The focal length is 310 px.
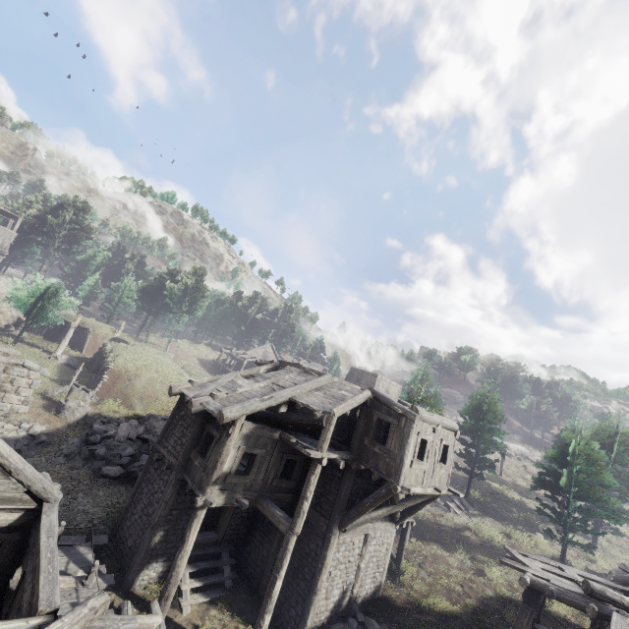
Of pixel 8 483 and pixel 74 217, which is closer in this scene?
pixel 8 483

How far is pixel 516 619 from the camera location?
37.4 ft

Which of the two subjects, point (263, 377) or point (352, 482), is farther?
point (263, 377)

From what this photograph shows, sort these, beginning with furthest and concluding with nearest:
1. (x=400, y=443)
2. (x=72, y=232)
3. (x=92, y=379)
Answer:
(x=72, y=232) → (x=92, y=379) → (x=400, y=443)

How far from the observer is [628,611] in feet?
33.9

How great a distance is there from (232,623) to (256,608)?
4.63 ft

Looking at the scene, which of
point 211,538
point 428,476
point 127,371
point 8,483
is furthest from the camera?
point 127,371

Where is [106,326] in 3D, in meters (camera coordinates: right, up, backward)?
(-25.90, -1.53, -39.19)

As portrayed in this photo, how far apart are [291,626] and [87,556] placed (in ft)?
27.6

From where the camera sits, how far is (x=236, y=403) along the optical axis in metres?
13.5

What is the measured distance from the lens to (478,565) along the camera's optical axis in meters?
19.5

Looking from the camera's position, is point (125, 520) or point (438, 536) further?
point (438, 536)

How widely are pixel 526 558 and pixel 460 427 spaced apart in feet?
60.1

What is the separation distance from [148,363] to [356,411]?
20729 millimetres

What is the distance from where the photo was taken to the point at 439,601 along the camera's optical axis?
15492mm

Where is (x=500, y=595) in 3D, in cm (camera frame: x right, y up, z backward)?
(1016, -1531, -1716)

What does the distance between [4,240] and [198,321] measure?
3401 cm

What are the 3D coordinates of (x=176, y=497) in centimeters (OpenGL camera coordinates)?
(-583, -775, -1329)

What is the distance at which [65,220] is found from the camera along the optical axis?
49.3 m

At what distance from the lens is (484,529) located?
78.4 feet

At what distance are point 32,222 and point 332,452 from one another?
217 ft

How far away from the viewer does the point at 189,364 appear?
45844mm

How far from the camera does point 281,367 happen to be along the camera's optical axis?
19.1 meters
